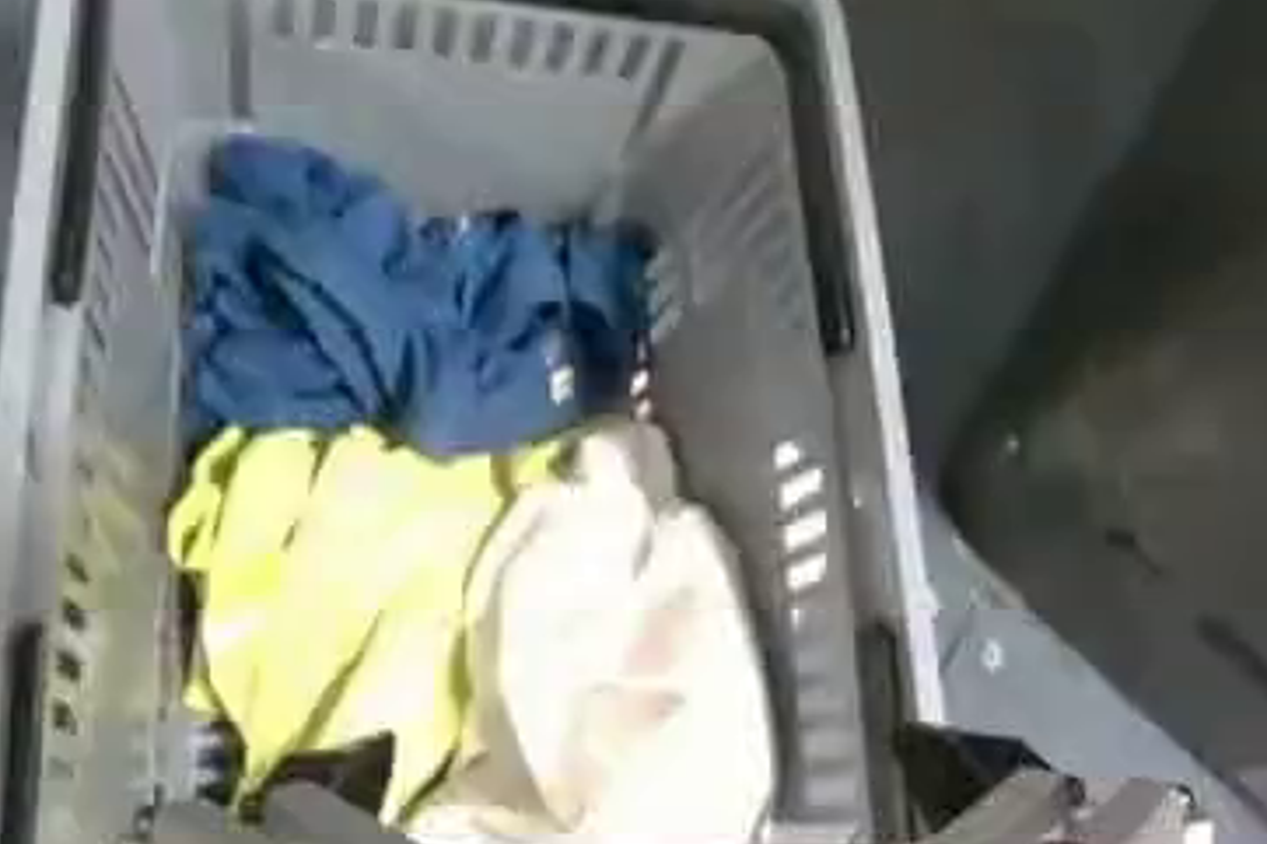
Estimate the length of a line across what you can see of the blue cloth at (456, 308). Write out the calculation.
Physical size ≈ 22.9 cm
Opposite edges: (188, 274), (650, 333)
Size in pixels = √((650 − 188)² + (333 − 274)²) = 466 px
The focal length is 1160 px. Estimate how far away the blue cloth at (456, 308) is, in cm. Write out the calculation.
Depth = focal length × physical size ÷ size in pixels = 1160 × 22.9 ÷ 466 = 57.0 cm
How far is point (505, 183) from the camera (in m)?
0.58
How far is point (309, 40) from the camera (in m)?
0.49
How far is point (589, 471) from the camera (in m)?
0.55
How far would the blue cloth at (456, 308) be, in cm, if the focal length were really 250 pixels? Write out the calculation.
Depth = focal length × physical size ÷ size in pixels = 250 × 22.9 ÷ 466 = 12.3 cm
